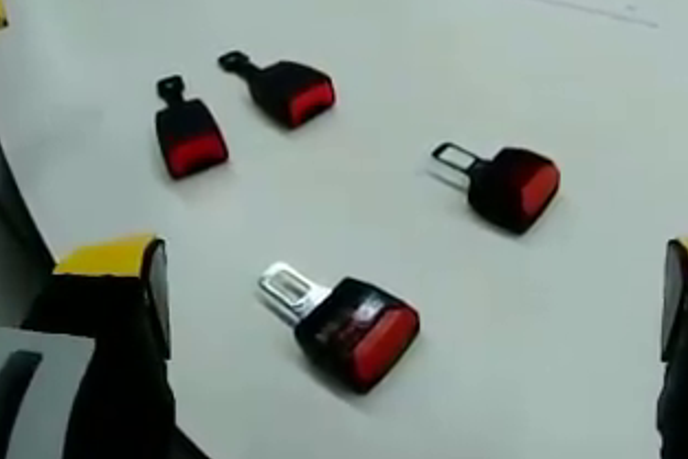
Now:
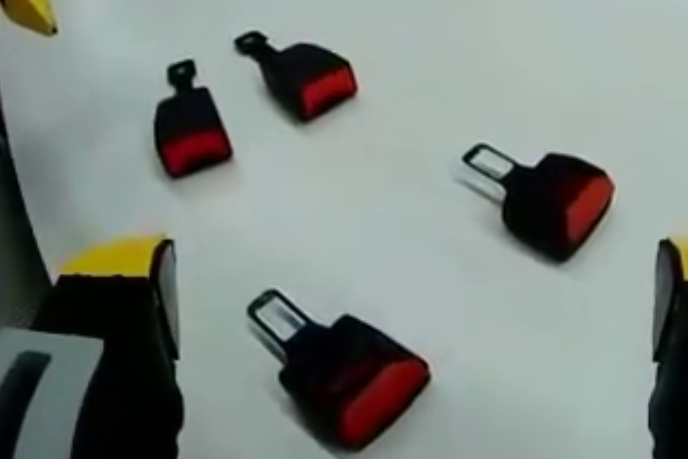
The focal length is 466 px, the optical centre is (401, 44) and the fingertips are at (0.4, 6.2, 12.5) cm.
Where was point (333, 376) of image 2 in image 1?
[341, 326]
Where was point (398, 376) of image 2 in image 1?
[395, 324]
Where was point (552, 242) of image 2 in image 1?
[511, 218]
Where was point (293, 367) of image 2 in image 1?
[304, 324]
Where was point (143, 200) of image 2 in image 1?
[148, 201]
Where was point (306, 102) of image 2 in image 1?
[292, 111]
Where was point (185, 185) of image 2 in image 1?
[185, 186]
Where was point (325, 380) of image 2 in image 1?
[335, 330]
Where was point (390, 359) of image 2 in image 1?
[388, 308]
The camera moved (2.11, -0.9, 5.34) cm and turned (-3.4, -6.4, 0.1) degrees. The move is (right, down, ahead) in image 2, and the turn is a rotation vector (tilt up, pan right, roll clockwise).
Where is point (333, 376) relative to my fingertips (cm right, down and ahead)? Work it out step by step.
Same point in image 1: (341, 326)
Lens distortion: too large to triangulate
Depth by eye: about 15.0 cm
Right of the camera: about -2.7 cm
Down from the camera: about 13.3 cm
Offset = (right, down, depth) - fingertips = (-2.7, 13.3, 15.0) - (0.4, 6.2, 12.5) = (-3.1, 7.1, 2.5) cm
Would the fingertips close on that exact spot? no
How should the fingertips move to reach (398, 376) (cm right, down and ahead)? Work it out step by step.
Same point in image 1: (395, 324)
Lens distortion: too large to triangulate
Depth by eye: about 15.2 cm
Right of the camera: about -0.1 cm
Down from the camera: about 13.4 cm
Offset = (right, down, depth) - fingertips = (-0.1, 13.4, 15.2) - (0.4, 6.2, 12.5) = (-0.5, 7.2, 2.7) cm
Would the fingertips close on that exact spot? no
